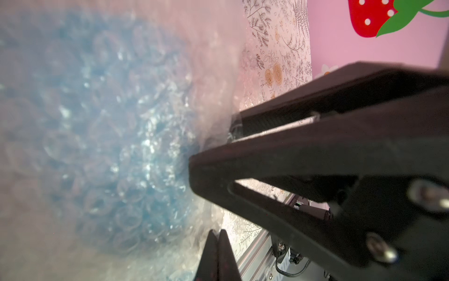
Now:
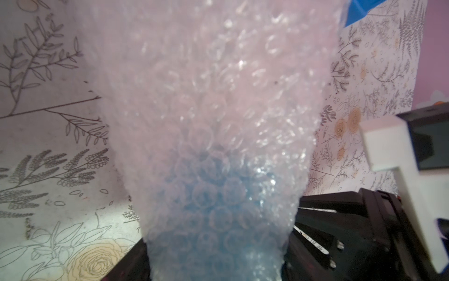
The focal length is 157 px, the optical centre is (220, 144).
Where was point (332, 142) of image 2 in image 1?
[265, 88]
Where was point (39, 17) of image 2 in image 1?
out of view
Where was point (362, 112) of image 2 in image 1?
[282, 69]
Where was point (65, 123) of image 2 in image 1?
out of view
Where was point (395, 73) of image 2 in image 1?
[297, 45]
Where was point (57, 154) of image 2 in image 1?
out of view
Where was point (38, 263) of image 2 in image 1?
out of view
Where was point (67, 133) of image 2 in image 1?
out of view
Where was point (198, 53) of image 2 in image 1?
out of view
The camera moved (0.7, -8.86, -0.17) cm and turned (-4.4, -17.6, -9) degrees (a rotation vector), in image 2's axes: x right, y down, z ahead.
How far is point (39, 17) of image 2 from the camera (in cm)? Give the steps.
Match in image 1: out of view, so can't triangulate
Depth ≈ 8.6 cm
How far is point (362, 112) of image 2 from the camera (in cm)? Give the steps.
Match in image 1: (282, 69)
Lens distortion: small, but non-square pixels can throw off triangulation
Depth ≈ 25.5 cm
